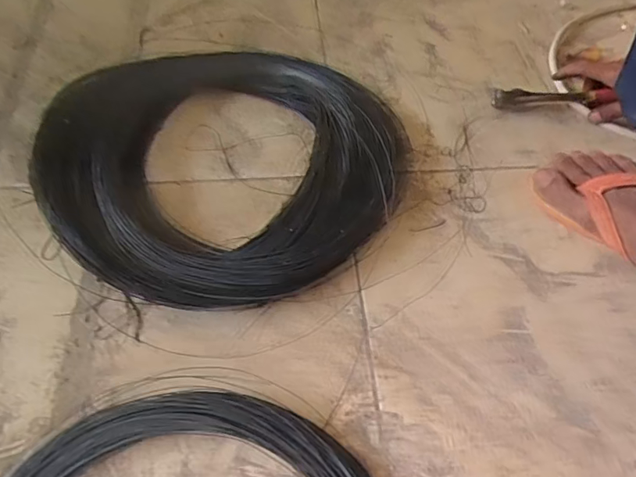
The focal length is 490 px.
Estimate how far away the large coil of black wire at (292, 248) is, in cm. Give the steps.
Edges: (28, 175), (402, 175)
Physical size ≈ 36.4 cm
Size in pixels = 402 − 28 = 374 px
Distance from the camera = focal length × physical size ÷ size in pixels = 490 × 36.4 ÷ 374 = 47.7 cm
